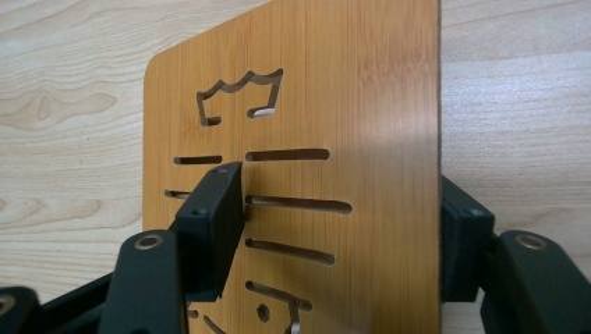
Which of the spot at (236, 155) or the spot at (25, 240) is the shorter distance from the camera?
the spot at (236, 155)
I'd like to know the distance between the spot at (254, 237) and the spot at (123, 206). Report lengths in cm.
approximately 10.3 centimeters
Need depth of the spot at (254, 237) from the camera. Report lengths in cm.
approximately 9.8 centimeters
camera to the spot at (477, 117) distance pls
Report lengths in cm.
approximately 11.0 centimeters
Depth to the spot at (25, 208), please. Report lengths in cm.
approximately 18.9 centimeters
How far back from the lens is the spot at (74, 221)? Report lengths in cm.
approximately 17.6 centimeters
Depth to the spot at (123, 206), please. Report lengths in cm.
approximately 16.4 centimeters
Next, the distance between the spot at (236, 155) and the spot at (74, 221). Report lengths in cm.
approximately 13.3 centimeters
